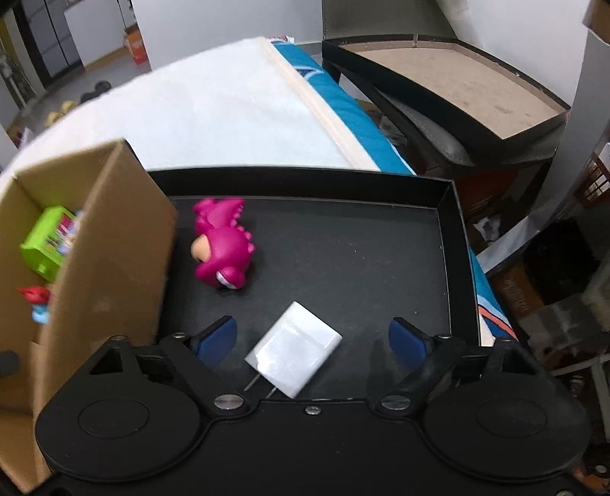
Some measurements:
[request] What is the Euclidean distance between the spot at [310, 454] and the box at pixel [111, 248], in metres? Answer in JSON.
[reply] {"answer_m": 0.135}
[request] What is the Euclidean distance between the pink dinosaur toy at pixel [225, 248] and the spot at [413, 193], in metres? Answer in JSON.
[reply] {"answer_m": 0.142}
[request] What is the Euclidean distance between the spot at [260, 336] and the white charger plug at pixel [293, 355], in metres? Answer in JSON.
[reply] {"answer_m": 0.033}
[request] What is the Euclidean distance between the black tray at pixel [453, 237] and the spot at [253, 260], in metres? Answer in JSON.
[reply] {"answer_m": 0.143}
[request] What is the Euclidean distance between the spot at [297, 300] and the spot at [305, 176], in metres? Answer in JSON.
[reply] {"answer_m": 0.088}
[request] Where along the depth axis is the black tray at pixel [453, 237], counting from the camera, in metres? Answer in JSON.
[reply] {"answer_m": 0.185}
